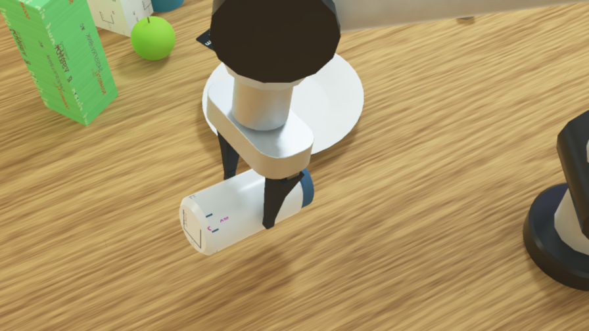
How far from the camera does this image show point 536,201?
0.772 meters

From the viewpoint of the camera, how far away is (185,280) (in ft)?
2.495

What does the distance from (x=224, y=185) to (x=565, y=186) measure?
1.311 ft

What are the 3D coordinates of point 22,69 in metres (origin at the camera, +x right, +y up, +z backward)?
(-0.396, 0.140, -0.975)

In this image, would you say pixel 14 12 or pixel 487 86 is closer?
pixel 14 12

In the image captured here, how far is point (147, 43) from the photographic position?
36.87 inches

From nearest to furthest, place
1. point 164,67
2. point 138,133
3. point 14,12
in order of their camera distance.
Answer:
point 14,12, point 138,133, point 164,67

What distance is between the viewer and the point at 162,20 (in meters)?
0.951

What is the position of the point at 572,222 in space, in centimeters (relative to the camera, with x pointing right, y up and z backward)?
(29.4, -6.0, -71.0)

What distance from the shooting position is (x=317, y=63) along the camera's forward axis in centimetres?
52.4

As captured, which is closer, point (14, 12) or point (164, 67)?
point (14, 12)

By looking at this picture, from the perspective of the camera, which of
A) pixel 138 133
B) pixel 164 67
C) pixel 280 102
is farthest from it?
pixel 164 67

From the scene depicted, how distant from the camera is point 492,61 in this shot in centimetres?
96.0

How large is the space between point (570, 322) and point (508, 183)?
0.613ft

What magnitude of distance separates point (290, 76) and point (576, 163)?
1.046 feet

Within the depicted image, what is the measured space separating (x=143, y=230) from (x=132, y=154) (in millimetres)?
121

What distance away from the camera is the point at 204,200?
2.181 ft

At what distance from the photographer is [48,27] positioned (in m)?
0.770

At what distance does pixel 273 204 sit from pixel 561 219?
1.051 ft

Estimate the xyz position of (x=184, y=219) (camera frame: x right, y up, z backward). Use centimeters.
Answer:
(-11.3, -5.6, -68.7)

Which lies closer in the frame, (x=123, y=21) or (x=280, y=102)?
(x=280, y=102)

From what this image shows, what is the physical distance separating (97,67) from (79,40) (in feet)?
0.186

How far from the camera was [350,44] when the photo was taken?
98.9 centimetres
